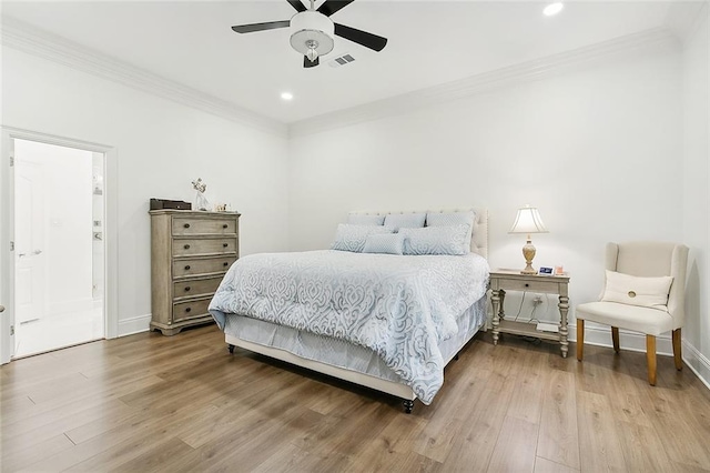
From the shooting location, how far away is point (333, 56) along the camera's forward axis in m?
3.29

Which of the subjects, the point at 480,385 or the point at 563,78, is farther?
the point at 563,78

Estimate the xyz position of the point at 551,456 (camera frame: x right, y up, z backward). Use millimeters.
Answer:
(941, -1053, -1556)

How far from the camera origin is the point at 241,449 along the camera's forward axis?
64.2 inches

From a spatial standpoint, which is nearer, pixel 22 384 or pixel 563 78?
pixel 22 384

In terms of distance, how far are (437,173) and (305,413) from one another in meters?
3.09

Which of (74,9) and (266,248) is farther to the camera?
(266,248)

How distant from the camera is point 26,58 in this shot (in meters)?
2.85

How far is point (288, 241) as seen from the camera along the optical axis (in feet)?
17.9

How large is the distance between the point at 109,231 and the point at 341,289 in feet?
9.07

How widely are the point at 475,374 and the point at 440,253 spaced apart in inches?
45.8

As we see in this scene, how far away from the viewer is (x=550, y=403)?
6.71 ft

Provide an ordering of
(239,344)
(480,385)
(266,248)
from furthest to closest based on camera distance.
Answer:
(266,248) > (239,344) > (480,385)

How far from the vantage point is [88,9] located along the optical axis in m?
2.60

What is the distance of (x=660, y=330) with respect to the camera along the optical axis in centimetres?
223

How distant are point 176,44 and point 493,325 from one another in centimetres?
404

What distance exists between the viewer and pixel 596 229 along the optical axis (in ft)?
10.3

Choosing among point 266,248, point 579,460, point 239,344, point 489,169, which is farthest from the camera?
point 266,248

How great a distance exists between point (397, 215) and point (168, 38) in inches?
115

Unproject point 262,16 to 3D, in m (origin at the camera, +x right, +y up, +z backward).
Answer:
(-0.76, 1.81, -2.67)

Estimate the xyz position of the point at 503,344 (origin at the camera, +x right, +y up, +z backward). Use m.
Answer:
(1.45, -1.06, -3.18)

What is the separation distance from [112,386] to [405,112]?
4.10 m

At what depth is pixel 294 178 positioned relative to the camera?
5.39m
